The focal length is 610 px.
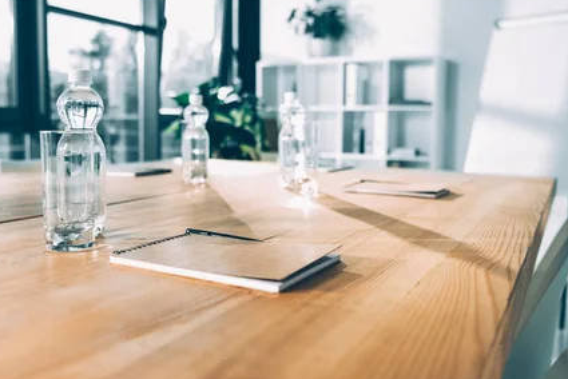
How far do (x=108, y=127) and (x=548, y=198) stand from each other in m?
2.91

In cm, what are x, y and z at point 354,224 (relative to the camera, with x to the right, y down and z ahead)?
(12, 6, 106)

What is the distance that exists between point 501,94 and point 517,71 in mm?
159

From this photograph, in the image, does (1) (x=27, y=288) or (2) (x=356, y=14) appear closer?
(1) (x=27, y=288)

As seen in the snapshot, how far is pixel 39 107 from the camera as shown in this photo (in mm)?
3282

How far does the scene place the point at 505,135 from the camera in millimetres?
3667

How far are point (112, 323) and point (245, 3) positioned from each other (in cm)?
497

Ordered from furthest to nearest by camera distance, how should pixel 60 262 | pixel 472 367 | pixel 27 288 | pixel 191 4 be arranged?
1. pixel 191 4
2. pixel 60 262
3. pixel 27 288
4. pixel 472 367

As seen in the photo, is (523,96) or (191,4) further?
(191,4)

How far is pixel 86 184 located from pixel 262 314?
42cm

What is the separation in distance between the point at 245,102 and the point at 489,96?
1.71 metres

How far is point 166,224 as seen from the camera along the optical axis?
1.02 m

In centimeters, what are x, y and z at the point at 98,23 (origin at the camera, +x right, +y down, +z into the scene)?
(-116, -104, 375)

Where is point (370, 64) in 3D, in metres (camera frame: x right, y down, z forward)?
(0.67, -0.96, 4.72)

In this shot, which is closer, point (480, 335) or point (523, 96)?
point (480, 335)

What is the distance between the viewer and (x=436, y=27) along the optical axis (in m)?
4.52

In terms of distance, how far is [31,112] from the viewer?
326 cm

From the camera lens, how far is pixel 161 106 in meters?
4.28

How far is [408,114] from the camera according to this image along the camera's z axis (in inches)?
184

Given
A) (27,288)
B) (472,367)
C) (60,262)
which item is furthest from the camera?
(60,262)

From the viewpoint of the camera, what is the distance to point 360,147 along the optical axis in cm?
465

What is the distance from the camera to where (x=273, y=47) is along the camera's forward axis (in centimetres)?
525

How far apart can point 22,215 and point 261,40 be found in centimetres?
442
